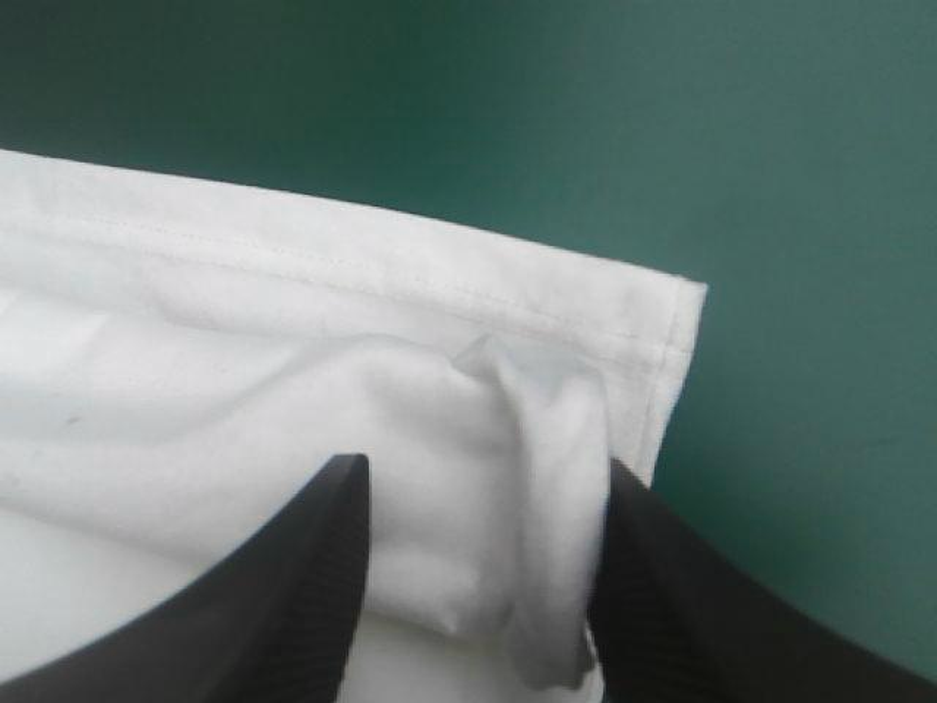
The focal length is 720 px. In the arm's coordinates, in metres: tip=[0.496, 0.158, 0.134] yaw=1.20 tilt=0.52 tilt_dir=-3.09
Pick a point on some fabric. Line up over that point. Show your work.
Fabric: at (191, 322)
Going straight down, the gripper lands at: (483, 501)
Offset right in the picture ~ -0.070 m
Offset up in the picture ~ 0.034 m
Picture right, in the arm's axes = (cos(yaw), sin(yaw)) = (cos(1.20), sin(1.20)) = (0.362, 0.932)
Picture up, in the arm's axes = (-sin(yaw), cos(yaw)) = (-0.932, 0.362)
Move = offset right * picture right + offset up * picture up = -0.070 * (0.362, 0.932) + 0.034 * (-0.932, 0.362) = (-0.057, -0.053) m
Target = tip + move = (0.496, 0.158) + (-0.057, -0.053) = (0.439, 0.105) m
Length of the move = sqrt((-0.057)**2 + (-0.053)**2) = 0.078 m
Lined up before the move (within 0.02 m)? 0.078 >= 0.02, so no
